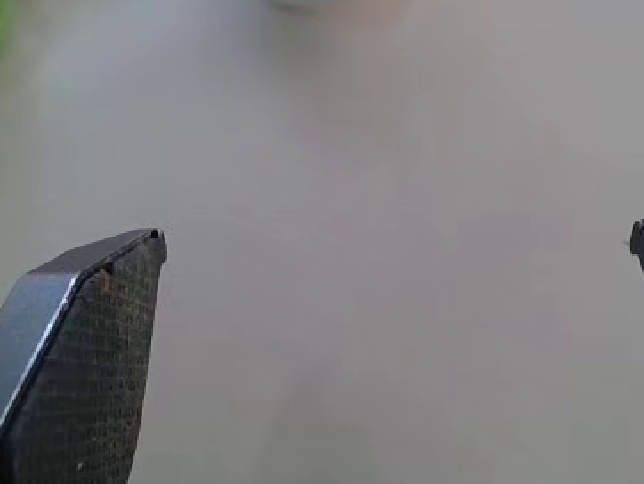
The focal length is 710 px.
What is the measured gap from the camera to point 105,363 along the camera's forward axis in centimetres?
7.9

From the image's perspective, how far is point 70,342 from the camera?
0.230 ft

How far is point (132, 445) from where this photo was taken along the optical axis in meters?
0.084

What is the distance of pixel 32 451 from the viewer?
0.063 meters

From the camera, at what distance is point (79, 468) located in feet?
0.233

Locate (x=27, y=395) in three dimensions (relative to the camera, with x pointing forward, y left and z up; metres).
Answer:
(0.063, 0.026, -0.014)

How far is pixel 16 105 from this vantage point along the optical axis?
17.1 centimetres

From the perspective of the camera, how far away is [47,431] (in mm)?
65

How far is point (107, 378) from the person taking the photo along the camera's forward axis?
0.259 ft

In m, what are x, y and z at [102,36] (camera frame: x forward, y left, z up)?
(0.190, 0.059, 0.056)

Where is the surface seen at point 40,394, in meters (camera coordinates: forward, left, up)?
(0.064, 0.025, -0.014)

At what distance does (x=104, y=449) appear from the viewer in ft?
0.253
